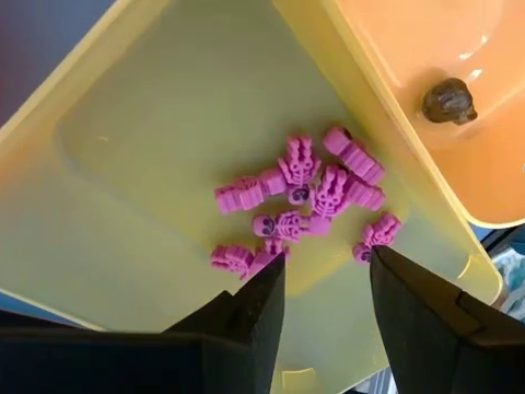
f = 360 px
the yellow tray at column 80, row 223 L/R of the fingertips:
left
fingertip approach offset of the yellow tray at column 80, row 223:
5.9 centimetres
